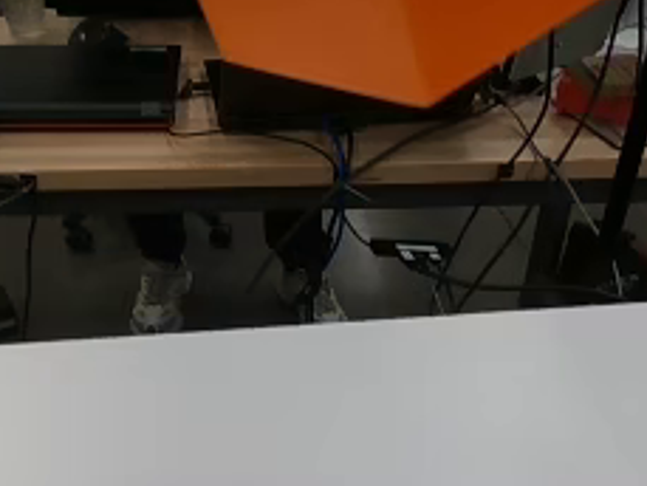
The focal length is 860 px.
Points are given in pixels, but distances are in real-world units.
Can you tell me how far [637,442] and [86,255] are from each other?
1959mm

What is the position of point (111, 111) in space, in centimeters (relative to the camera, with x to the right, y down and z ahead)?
(-28.9, -17.9, 116.5)

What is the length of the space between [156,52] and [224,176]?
1.098 feet

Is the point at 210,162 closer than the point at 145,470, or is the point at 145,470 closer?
the point at 145,470

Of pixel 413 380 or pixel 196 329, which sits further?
pixel 196 329

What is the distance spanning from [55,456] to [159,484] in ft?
0.237

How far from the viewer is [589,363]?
632 mm

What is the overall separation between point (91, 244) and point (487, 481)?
1984 mm

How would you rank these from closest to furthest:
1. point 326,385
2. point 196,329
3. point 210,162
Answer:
point 326,385
point 210,162
point 196,329

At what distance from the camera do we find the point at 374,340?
2.106 ft

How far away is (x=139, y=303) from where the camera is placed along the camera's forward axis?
2036mm

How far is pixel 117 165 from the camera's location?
109.6cm

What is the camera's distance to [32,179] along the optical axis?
3.546ft

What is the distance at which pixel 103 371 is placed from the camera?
0.600 metres

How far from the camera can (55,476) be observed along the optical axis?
0.523 meters

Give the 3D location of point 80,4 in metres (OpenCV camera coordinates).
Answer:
(-0.440, -0.432, 1.556)

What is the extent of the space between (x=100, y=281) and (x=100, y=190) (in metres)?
1.176

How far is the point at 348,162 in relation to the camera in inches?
44.53

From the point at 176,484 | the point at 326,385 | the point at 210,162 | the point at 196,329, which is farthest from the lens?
the point at 196,329

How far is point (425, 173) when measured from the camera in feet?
3.756

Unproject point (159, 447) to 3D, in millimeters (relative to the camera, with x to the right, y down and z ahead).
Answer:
(-106, 132, 546)

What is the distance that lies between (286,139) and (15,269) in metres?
1.341

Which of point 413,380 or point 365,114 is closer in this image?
point 413,380
